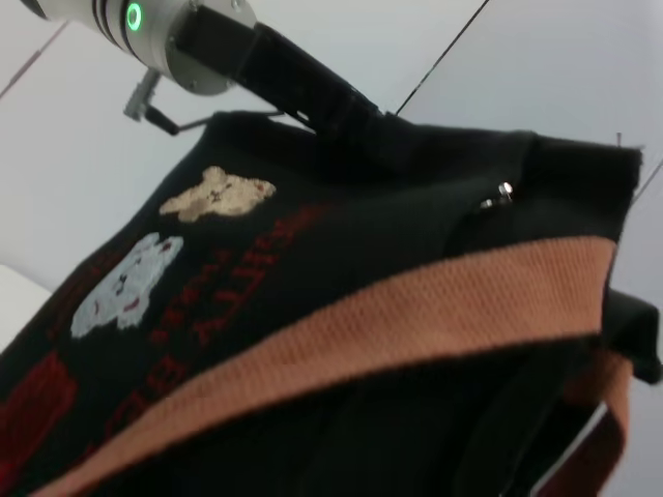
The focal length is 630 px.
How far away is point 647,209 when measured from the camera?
0.640 m

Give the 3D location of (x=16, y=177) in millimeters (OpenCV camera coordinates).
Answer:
(-384, -86, 755)

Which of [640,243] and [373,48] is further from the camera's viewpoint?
[373,48]

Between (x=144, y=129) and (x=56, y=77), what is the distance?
0.114 metres

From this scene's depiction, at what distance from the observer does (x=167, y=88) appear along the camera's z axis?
0.795m

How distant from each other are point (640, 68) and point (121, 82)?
618 millimetres

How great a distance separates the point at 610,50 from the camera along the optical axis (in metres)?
0.775

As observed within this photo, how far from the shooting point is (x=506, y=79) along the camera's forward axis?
81.9 cm

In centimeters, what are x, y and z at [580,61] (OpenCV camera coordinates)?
(30.0, -23.4, 78.6)

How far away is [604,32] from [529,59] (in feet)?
0.303

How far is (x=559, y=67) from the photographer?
31.26 inches

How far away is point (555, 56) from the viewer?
31.66 inches

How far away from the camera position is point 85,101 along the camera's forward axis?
0.760m

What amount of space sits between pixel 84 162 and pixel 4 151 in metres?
0.087

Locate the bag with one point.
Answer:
(310, 259)

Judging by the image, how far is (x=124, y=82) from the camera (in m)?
0.771
